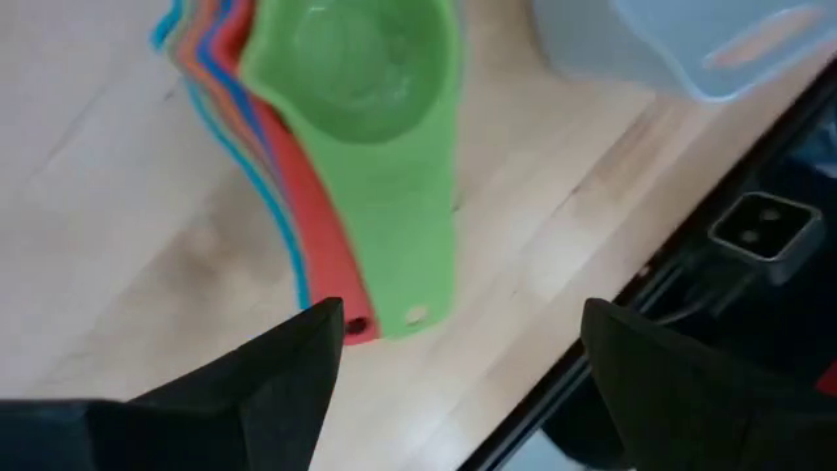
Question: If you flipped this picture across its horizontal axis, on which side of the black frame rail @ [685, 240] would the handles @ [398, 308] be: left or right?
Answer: left

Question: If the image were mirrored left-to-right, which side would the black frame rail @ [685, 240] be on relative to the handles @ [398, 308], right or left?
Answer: left

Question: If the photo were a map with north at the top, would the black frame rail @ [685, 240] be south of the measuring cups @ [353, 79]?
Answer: yes

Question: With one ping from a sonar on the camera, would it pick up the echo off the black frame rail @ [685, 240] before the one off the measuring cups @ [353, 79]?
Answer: no

